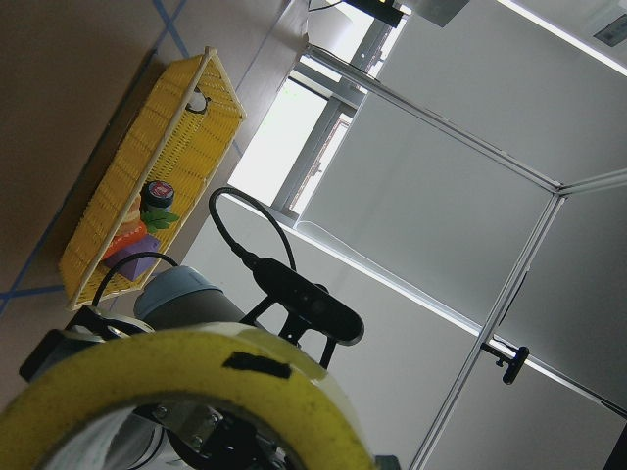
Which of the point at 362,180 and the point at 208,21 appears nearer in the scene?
the point at 208,21

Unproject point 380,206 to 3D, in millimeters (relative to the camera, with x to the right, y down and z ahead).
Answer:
(389, -179, 2638)

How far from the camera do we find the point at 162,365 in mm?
116

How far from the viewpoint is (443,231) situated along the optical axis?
8.634 feet

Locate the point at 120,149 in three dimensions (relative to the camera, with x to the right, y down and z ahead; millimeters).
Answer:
(-268, -121, 630)

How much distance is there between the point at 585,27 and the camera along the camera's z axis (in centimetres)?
247.4

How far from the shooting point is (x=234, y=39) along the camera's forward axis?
32.66 inches

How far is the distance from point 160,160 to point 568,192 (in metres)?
1.19

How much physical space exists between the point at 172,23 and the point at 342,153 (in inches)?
82.36

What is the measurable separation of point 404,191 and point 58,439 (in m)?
2.61

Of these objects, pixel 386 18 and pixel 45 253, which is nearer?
pixel 45 253

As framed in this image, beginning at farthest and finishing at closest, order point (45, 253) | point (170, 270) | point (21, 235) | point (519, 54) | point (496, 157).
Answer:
point (519, 54) > point (496, 157) > point (45, 253) > point (21, 235) > point (170, 270)

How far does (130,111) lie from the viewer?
0.61 m

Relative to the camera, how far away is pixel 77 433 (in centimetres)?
11.2

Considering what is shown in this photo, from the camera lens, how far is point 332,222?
8.683 feet

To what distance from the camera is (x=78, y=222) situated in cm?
64.0

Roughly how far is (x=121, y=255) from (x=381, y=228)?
2.02 meters

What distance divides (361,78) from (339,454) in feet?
4.59

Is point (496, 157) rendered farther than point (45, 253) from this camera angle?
Yes

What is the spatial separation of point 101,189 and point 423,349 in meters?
2.28

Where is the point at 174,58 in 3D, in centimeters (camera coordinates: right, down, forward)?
(-19.9, -25.7, 65.3)

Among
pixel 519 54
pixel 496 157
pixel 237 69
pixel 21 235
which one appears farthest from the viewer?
pixel 519 54

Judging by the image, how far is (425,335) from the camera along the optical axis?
2.59m
